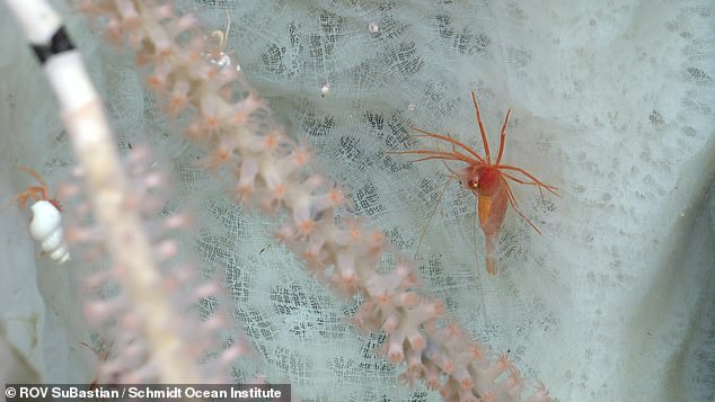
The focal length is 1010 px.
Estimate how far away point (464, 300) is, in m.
0.313
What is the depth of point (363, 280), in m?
0.237
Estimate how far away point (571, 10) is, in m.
0.290
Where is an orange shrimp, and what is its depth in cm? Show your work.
Position in the image: (485, 179)
Endpoints: (415, 127), (539, 233)
Size in pixels = sqrt((539 - 415)^2 + (233 - 127)^2) = 163 px
Real size ≈ 5.0 cm
Distance from the camera = focal length * real size / size in pixels = 1010 * 5.0 / 163 = 31.0 cm
